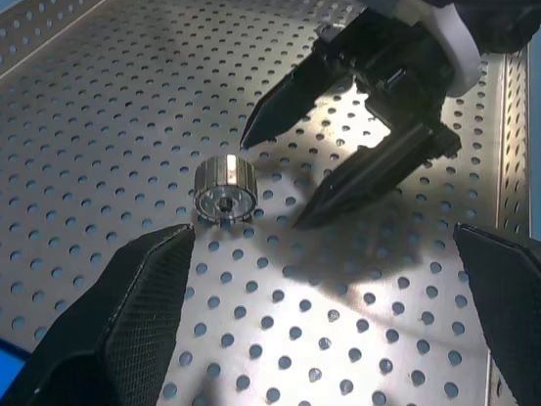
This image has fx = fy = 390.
What's the depth of the surface at x=61, y=301 in this frame?
197 mm
What's the camera-distance offset of the surface at x=424, y=176 beyond the spot located at x=225, y=190?
32 mm
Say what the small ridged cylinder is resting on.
A perforated metal surface
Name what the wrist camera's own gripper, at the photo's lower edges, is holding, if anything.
Nothing; its jaws are open
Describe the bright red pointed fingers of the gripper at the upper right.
The pointed fingers are black, not red
What distance is the surface at x=287, y=203 from the camera at?
230 mm
